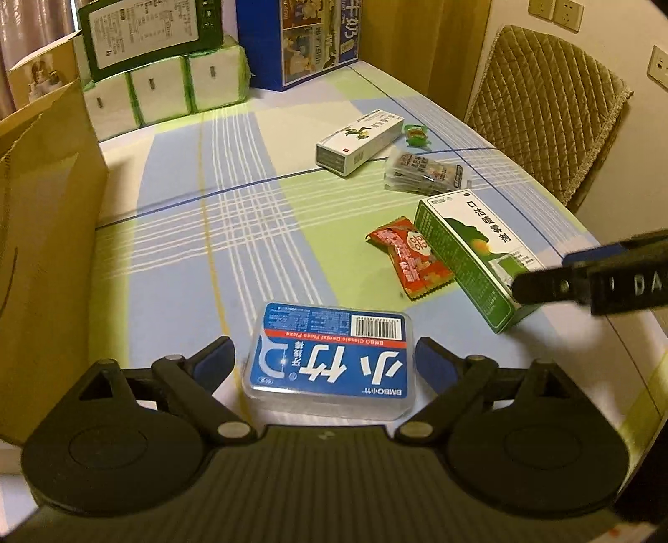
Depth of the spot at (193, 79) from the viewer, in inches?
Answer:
That's 14.2 inches.
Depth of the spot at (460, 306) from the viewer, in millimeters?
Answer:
I'd say 207 millimeters.
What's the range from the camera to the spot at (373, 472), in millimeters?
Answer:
Its depth is about 48 millimeters.
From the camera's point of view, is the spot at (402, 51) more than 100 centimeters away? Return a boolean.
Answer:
False
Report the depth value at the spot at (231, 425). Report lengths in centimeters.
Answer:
The spot at (231, 425) sits about 6.2 centimeters away.
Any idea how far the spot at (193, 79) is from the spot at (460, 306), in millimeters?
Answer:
Somewhere around 439 millimeters.
